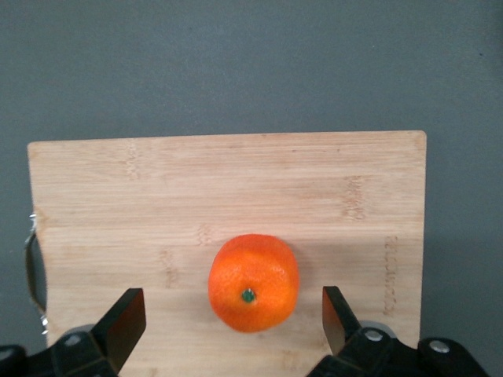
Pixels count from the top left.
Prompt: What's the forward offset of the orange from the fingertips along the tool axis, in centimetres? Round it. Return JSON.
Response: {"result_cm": 4}

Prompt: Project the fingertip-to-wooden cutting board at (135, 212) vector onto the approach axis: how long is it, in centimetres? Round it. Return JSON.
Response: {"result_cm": 10}

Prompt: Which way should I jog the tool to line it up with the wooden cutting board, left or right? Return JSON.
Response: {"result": "left"}

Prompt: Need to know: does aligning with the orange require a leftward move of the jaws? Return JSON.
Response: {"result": false}

